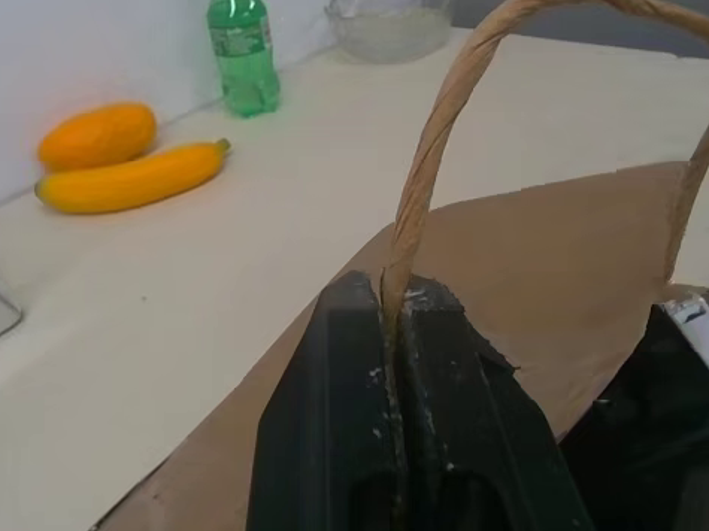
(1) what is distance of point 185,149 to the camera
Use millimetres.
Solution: Approximately 509mm
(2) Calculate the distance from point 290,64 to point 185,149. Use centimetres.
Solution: Approximately 29.3cm
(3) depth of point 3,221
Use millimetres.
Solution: Approximately 497mm
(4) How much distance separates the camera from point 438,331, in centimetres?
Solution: Approximately 7.6cm
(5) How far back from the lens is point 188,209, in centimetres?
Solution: Approximately 48.3cm
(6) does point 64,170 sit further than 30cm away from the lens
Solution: Yes
